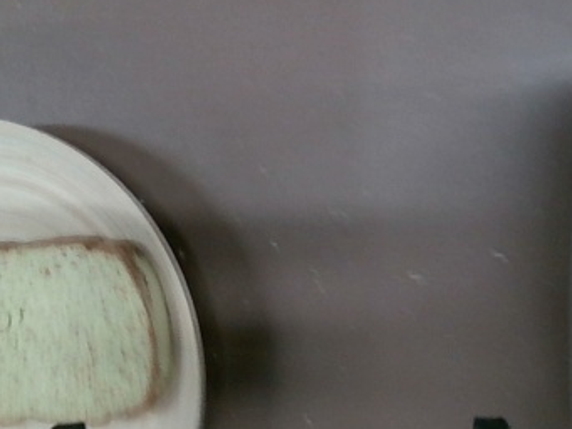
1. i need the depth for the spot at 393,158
Estimated at 371 mm.
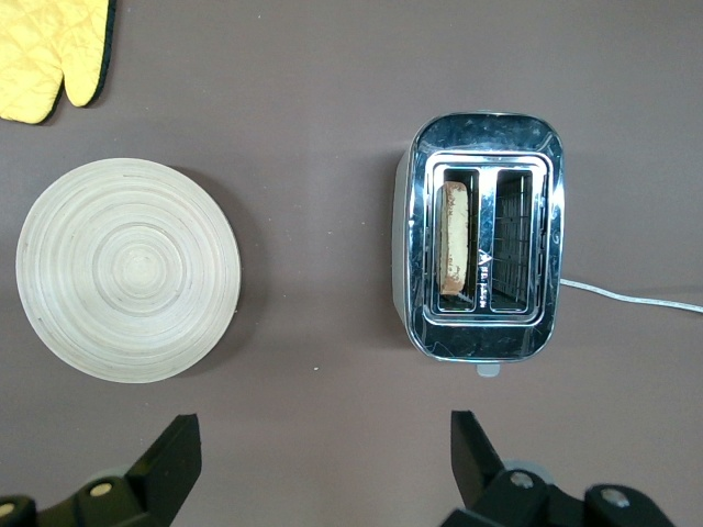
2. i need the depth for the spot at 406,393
Estimated at 613 mm.
